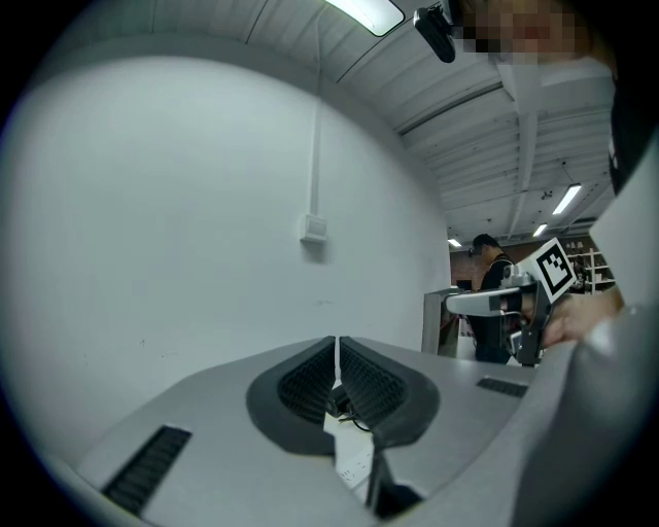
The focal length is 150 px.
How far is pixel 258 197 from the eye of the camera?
455mm

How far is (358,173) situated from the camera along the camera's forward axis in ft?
2.50

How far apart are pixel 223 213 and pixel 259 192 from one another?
0.13 m

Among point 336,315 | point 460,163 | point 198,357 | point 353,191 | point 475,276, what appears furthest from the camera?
point 475,276

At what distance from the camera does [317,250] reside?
22.58 inches

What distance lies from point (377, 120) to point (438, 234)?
128.6 centimetres

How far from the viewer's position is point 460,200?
233.3cm

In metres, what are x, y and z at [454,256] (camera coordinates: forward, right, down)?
(4.970, 4.695, -0.231)

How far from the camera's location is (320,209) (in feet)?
1.96

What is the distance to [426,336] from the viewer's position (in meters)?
1.05

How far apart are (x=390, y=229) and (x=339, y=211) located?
401 millimetres

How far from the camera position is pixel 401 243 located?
37.35 inches

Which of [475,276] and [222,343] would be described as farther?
[475,276]

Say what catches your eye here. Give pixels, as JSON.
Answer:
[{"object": "strip", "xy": [352, 456]}]

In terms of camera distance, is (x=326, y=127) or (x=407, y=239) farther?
(x=407, y=239)

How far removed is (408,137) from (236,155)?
5.363ft

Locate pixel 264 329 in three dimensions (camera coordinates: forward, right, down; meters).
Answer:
(0.433, -0.203, 0.206)

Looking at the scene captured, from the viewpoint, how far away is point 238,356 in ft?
1.24
